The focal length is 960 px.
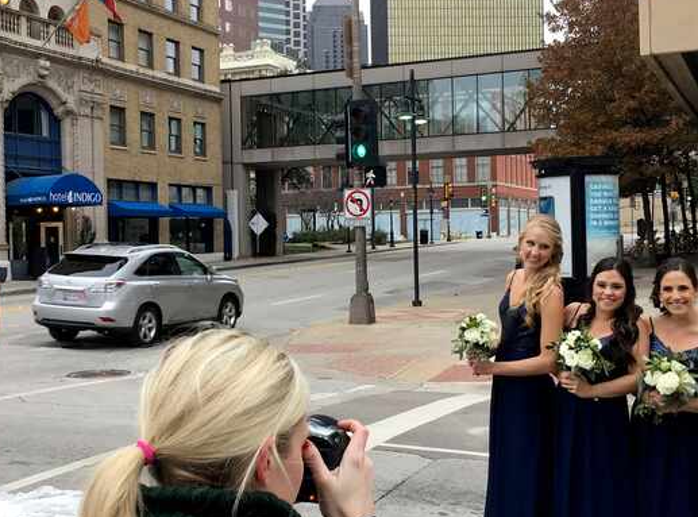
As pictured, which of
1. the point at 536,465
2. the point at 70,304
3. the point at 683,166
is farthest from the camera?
the point at 683,166

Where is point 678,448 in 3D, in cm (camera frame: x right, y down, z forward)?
(147, 85, 437)

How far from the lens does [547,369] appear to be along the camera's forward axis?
15.4 feet

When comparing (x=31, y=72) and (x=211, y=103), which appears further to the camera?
(x=211, y=103)

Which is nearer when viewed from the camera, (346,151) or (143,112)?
(346,151)

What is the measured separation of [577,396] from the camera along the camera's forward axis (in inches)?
180

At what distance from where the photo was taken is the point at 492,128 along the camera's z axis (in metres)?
50.1

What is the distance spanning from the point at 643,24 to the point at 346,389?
13074 millimetres

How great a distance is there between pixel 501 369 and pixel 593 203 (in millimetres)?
7964

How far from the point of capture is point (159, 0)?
47.6 meters

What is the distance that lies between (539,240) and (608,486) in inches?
48.8

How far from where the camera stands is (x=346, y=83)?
2102 inches

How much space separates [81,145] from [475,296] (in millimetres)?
21382

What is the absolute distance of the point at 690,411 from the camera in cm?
429

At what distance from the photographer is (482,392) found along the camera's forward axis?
478 inches

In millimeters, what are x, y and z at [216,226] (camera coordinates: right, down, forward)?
(-7167, -1753, 51860)

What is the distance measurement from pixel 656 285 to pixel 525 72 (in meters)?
45.6

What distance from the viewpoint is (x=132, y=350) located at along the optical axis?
54.2 ft

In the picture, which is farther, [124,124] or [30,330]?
[124,124]

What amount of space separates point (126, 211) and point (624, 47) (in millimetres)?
21983

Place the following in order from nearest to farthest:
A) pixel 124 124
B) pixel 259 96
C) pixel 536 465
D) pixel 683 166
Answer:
pixel 536 465 → pixel 683 166 → pixel 124 124 → pixel 259 96

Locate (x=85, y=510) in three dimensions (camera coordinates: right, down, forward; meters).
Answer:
(-0.41, 0.39, 1.48)

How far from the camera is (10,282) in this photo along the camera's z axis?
35281mm
